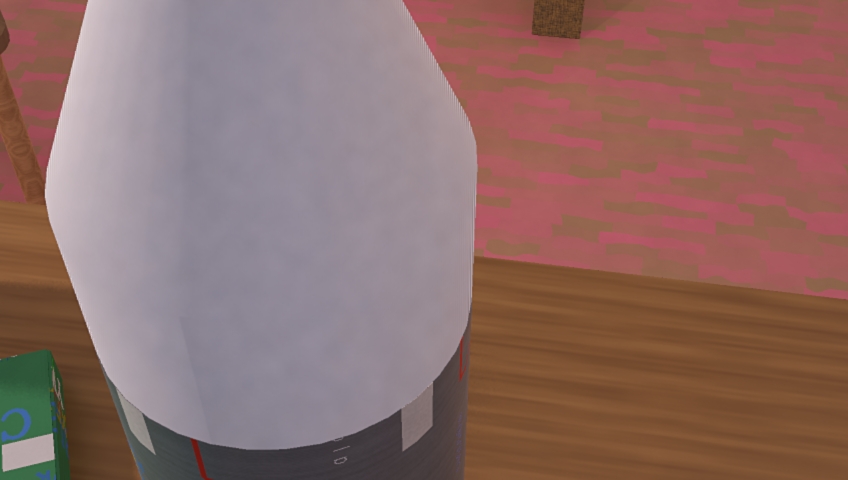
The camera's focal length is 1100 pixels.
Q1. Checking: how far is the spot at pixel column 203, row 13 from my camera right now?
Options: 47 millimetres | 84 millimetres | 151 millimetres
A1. 151 millimetres

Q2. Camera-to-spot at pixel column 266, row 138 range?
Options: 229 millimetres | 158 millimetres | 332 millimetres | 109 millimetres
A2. 158 millimetres

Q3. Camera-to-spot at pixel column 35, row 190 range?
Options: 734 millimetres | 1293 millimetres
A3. 1293 millimetres

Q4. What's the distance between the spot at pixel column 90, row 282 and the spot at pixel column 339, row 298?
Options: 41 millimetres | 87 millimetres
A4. 41 millimetres

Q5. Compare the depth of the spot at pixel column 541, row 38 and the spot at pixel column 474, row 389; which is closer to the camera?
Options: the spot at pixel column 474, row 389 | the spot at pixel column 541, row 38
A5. the spot at pixel column 474, row 389

